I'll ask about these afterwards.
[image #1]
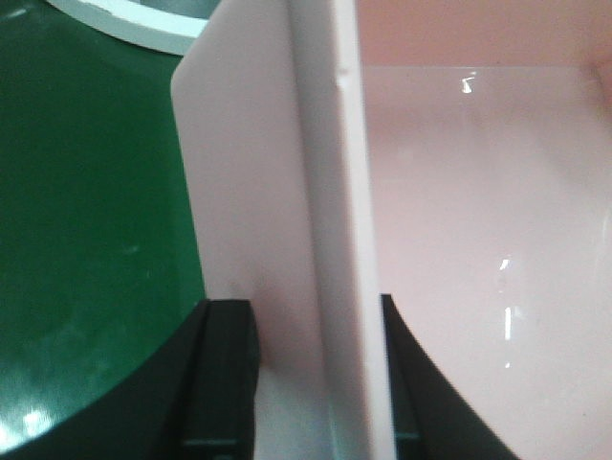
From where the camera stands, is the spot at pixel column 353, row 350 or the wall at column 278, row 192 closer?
the spot at pixel column 353, row 350
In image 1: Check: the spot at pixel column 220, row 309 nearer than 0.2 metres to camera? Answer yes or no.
yes
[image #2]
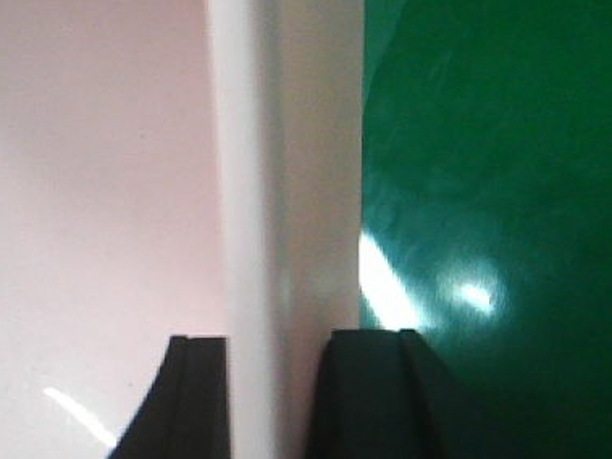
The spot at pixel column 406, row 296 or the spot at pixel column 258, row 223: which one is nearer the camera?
the spot at pixel column 258, row 223
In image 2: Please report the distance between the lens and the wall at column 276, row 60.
0.085 metres
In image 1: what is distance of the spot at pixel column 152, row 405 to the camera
0.074 metres
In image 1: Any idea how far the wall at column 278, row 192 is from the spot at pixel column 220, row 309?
0.030 metres
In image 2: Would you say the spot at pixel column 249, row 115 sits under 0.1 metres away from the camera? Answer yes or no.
yes
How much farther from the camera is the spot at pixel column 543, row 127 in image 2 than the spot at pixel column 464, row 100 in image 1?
0.084 metres
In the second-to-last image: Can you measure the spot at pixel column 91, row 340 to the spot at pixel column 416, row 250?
0.252 metres
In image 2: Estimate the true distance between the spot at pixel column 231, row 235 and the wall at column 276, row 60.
0.021 metres
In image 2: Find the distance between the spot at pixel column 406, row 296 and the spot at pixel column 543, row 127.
0.092 metres
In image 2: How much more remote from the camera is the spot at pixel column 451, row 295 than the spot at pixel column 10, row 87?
0.135 metres
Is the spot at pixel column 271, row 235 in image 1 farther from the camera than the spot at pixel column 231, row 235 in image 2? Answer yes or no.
yes
